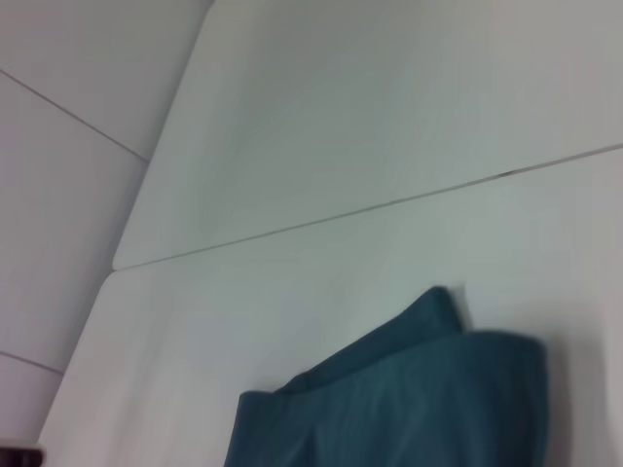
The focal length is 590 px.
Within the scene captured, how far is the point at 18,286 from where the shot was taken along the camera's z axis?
920mm

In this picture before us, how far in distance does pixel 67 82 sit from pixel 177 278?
450 mm

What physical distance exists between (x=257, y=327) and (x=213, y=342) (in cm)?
7.3

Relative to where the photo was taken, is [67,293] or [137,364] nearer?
[137,364]

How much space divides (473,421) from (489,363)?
0.124 feet

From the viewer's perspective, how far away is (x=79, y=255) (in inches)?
38.93

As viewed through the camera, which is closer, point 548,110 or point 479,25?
point 548,110

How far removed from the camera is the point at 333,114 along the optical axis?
69.8cm

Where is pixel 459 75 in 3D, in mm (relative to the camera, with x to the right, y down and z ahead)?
(136, -153, 566)

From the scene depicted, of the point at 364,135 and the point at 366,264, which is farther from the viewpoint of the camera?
the point at 364,135

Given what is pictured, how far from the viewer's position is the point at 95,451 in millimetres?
734

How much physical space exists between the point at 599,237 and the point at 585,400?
10.7cm

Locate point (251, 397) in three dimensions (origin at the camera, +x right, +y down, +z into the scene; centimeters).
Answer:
(-6.1, 15.0, 54.9)

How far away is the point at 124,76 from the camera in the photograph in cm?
107.7

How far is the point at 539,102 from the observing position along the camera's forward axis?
0.48 metres

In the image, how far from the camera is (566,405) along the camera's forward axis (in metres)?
0.36

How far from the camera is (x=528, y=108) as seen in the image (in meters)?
0.48

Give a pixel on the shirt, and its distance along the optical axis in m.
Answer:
[409, 410], 0.412 m
